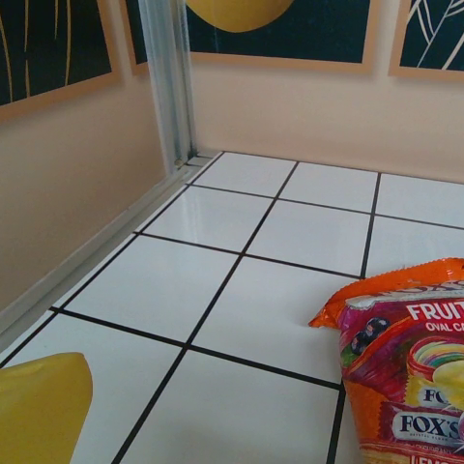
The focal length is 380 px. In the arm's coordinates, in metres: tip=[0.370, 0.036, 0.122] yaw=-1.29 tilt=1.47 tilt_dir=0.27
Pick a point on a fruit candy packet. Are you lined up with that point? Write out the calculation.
Fruit candy packet: at (429, 377)
Going straight down, the gripper lands: below the picture
Error right in the picture ≈ 0.072 m
Error up in the picture ≈ 0.050 m
Picture right, in the arm's axes = (cos(yaw), sin(yaw)) = (cos(-1.29), sin(-1.29)) = (0.277, -0.961)
Picture up, in the arm's axes = (-sin(yaw), cos(yaw)) = (0.961, 0.277)
Move = error right × picture right + error up × picture up = 0.072 × (0.277, -0.961) + 0.050 × (0.961, 0.277) = (0.068, -0.055) m
Target = tip + move = (0.370, 0.036) + (0.068, -0.055) = (0.438, -0.019) m
Length of the move = √(0.068² + (-0.055)²) = 0.087 m
Lined up (within 0.02 m)? 0.087 ≥ 0.02, so no
